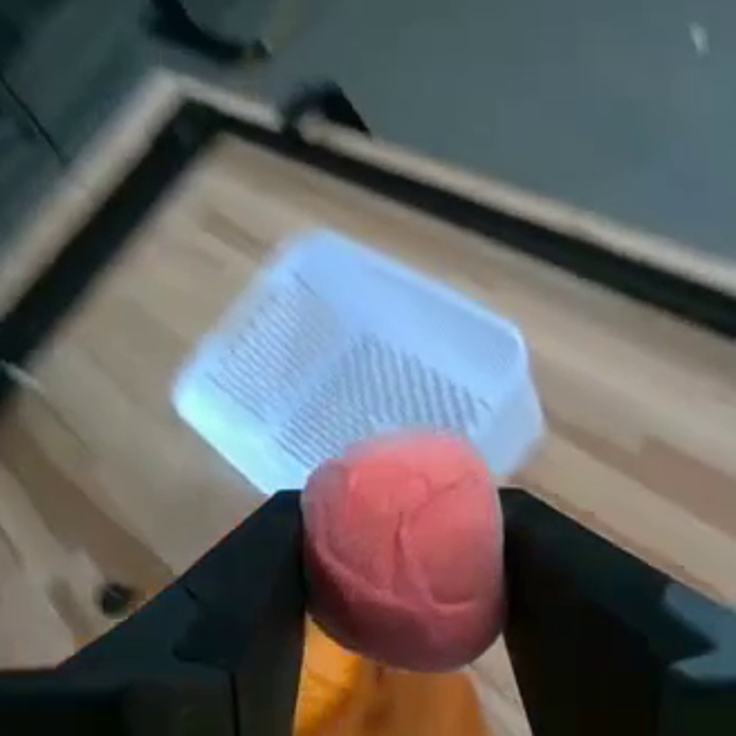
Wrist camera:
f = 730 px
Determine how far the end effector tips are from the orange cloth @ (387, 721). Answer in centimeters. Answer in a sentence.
Right now, the orange cloth @ (387, 721) is 31.9 centimeters from the gripper tips.

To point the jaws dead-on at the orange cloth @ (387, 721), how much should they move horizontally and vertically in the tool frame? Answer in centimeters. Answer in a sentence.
The sideways and vertical offset from the gripper's axis to the orange cloth @ (387, 721) is 1.4 centimeters right and 24.3 centimeters down.

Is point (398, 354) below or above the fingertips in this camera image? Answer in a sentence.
Point (398, 354) appears above the fingertips in the camera image.

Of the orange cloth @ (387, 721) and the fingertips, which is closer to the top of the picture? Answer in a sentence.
The fingertips are closer to the top edge than the orange cloth @ (387, 721).

